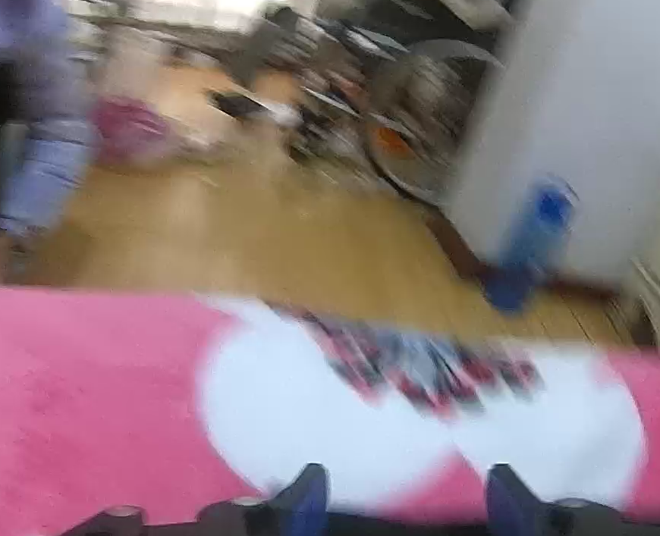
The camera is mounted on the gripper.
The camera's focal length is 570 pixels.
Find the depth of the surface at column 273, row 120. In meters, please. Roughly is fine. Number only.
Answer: 1.9
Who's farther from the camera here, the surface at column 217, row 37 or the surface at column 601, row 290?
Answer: surface at column 217, row 37
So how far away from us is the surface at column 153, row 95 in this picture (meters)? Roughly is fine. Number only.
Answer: 1.6
